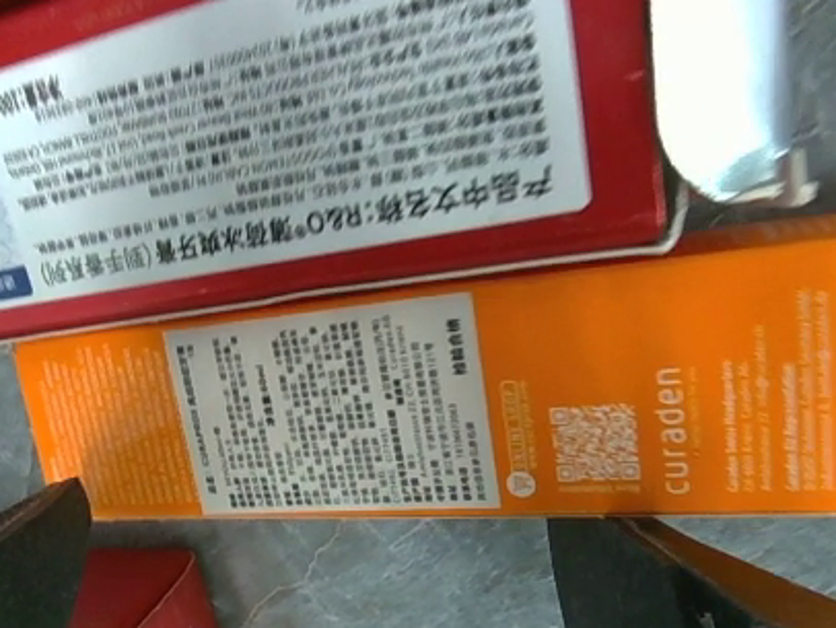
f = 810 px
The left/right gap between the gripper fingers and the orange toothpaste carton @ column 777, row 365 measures 6 centimetres right.
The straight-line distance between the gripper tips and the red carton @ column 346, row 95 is 7 centimetres.
